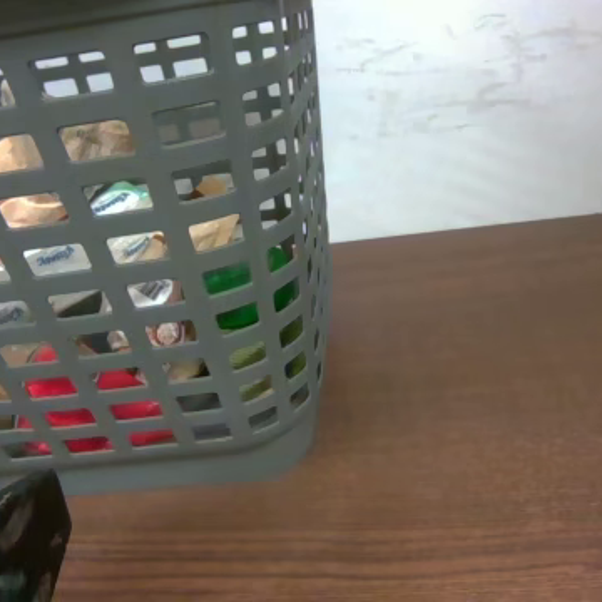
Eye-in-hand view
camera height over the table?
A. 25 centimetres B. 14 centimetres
A. 25 centimetres
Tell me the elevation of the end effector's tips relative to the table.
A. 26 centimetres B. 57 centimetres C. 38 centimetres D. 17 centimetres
D. 17 centimetres
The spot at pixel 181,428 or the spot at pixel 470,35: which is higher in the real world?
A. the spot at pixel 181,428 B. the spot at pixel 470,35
B. the spot at pixel 470,35
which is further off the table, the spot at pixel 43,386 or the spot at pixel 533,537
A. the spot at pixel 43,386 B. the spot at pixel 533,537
A. the spot at pixel 43,386
